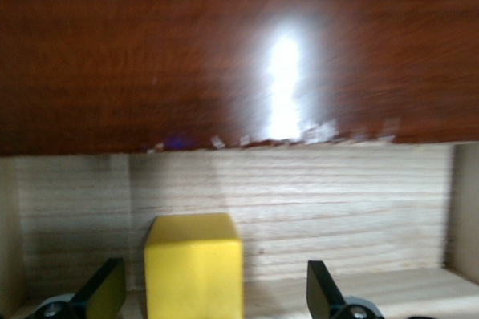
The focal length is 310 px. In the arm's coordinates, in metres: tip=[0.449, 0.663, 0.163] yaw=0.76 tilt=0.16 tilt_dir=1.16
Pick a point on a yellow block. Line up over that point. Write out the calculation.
Yellow block: pixel (194, 273)
Where the gripper would land: (219, 268)
Gap right in the image ~ -0.013 m
Gap up in the image ~ 0.002 m
Image right, in the arm's axes = (cos(yaw), sin(yaw)) = (cos(0.76), sin(0.76)) = (0.725, 0.689)
Image up, in the arm's axes = (-sin(yaw), cos(yaw)) = (-0.689, 0.725)
Move = gap right * image right + gap up * image up = -0.013 * (0.725, 0.689) + 0.002 * (-0.689, 0.725) = (-0.011, -0.008) m
Target = tip + move = (0.449, 0.663) + (-0.011, -0.008) = (0.438, 0.655) m
Length of the move = sqrt((-0.011)**2 + (-0.008)**2) = 0.014 m
Already lined up (within 0.02 m)? 0.014 < 0.02, so yes
